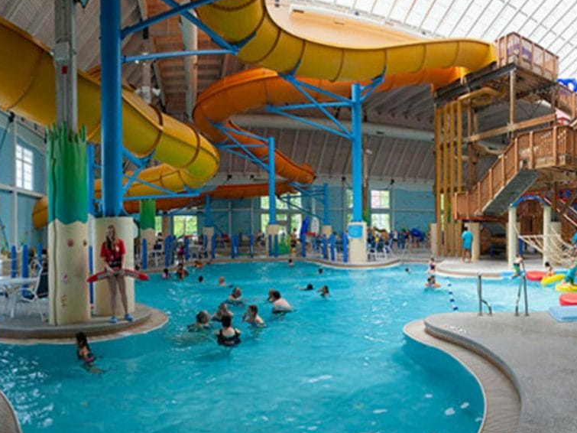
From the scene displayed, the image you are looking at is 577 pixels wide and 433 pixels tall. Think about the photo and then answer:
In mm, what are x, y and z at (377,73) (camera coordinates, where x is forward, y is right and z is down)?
(14762, 2892, -4682)

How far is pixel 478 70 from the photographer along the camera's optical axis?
17.6m

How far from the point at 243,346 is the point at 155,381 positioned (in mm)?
1844

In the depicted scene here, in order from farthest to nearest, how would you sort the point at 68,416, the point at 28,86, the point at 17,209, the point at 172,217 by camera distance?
the point at 172,217 → the point at 17,209 → the point at 28,86 → the point at 68,416

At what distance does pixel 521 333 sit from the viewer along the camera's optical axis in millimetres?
5581

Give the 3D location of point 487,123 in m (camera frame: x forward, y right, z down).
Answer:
(30.78, 13.49, -6.29)

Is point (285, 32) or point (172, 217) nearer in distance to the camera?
point (285, 32)

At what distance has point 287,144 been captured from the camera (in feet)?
95.9

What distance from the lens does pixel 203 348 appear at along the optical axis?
6715 millimetres

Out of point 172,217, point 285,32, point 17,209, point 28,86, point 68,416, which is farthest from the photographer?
point 172,217

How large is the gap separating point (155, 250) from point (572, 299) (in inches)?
571

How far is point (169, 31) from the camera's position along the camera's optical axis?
1423 cm

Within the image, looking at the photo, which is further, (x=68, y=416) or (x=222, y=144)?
(x=222, y=144)

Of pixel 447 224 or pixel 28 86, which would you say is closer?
pixel 28 86

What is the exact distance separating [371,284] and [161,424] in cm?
1017

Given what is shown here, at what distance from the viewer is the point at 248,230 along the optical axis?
30388 mm

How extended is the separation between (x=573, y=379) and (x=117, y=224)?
21.1 feet

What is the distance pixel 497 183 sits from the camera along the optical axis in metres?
15.6

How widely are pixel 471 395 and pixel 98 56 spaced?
49.4 feet

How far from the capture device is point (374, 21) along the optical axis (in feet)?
71.7

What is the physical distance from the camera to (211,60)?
21.6 metres

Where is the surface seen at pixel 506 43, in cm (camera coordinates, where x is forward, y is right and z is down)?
(1661, 795, -630)

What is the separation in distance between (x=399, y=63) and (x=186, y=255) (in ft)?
38.0
